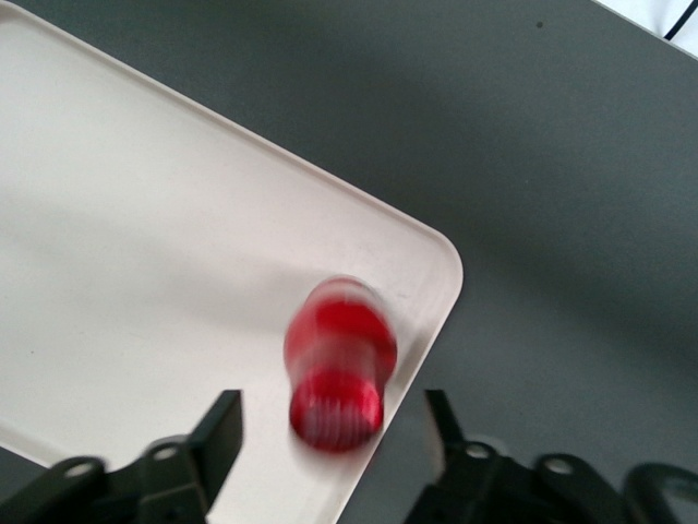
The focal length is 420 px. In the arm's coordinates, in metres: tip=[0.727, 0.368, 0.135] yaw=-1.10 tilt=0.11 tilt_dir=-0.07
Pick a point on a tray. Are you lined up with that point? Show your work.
Tray: at (168, 239)
Where the gripper would land: (327, 406)
Error right in the picture ≈ -0.110 m
Error up in the picture ≈ 0.067 m
Picture right, in the arm's axes = (cos(yaw), sin(yaw)) = (cos(-1.10), sin(-1.10)) = (0.454, -0.891)
Picture up, in the arm's axes = (-sin(yaw), cos(yaw)) = (0.891, 0.454)
Move = error right * picture right + error up * picture up = -0.110 * (0.454, -0.891) + 0.067 * (0.891, 0.454) = (0.010, 0.128) m
Target = tip + move = (0.727, 0.368) + (0.010, 0.128) = (0.737, 0.496) m
Length of the move = sqrt(0.010^2 + 0.128^2) = 0.128 m
Lined up (within 0.02 m)? 0.128 >= 0.02, so no
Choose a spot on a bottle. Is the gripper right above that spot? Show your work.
Bottle: at (340, 348)
Where the gripper would land: (327, 406)
Error right in the picture ≈ 0.005 m
Error up in the picture ≈ 0.025 m
Picture right, in the arm's axes = (cos(yaw), sin(yaw)) = (cos(-1.10), sin(-1.10)) = (0.454, -0.891)
Picture up, in the arm's axes = (-sin(yaw), cos(yaw)) = (0.891, 0.454)
Move = error right * picture right + error up * picture up = 0.005 * (0.454, -0.891) + 0.025 * (0.891, 0.454) = (0.025, 0.007) m
Target = tip + move = (0.727, 0.368) + (0.025, 0.007) = (0.752, 0.375) m
Length of the move = sqrt(0.025^2 + 0.007^2) = 0.026 m
Lined up (within 0.02 m)? 0.026 >= 0.02, so no
